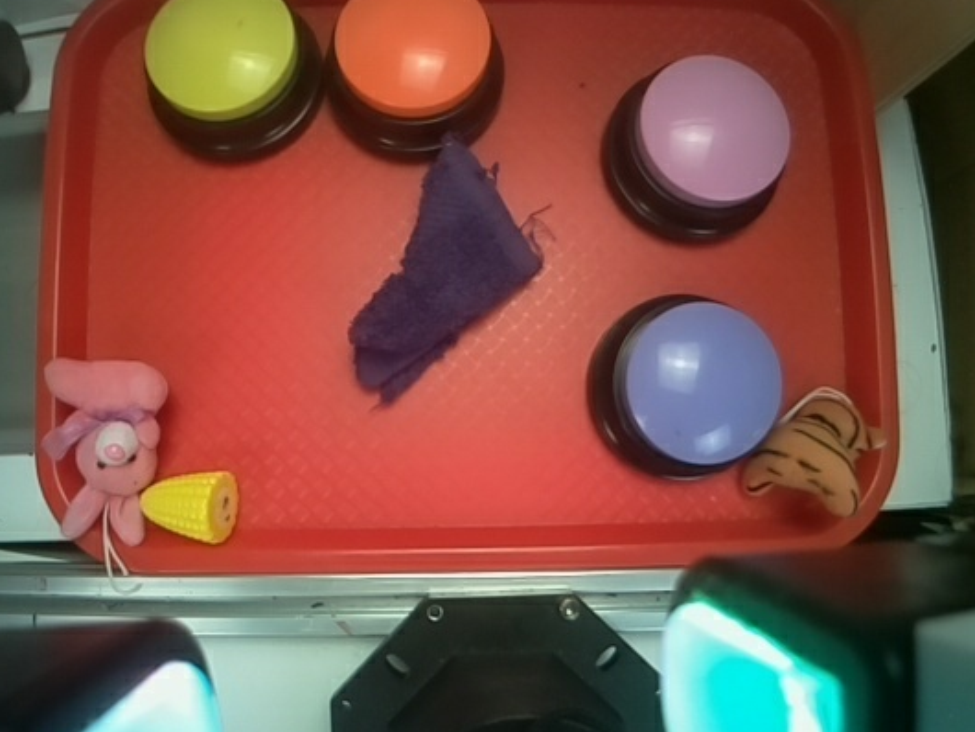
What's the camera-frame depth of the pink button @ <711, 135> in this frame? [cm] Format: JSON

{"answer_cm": 26.2}

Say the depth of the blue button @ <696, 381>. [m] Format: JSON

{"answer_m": 0.259}

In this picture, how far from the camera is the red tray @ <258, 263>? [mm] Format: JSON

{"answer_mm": 290}

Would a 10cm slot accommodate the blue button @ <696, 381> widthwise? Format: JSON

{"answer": true}

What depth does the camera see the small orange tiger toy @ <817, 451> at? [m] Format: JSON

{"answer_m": 0.266}

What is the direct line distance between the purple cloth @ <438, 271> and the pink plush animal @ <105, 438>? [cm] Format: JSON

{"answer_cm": 16.9}

